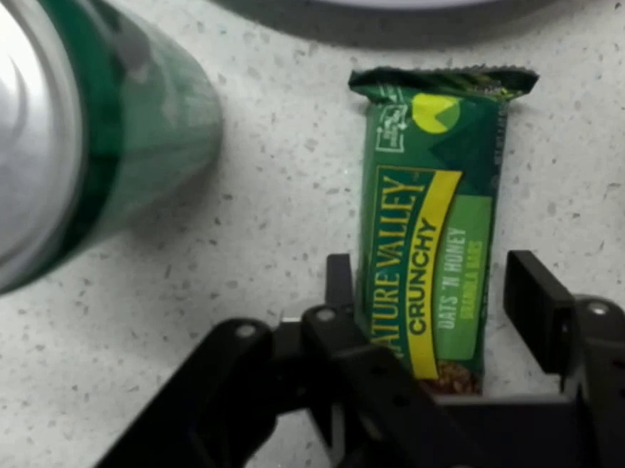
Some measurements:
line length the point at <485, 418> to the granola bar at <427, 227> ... 74 mm.
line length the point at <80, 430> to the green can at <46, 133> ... 153 mm.
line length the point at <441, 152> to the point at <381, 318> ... 53 mm.
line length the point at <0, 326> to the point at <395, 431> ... 157 mm.
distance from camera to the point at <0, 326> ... 181 mm.
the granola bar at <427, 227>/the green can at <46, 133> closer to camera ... The green can.
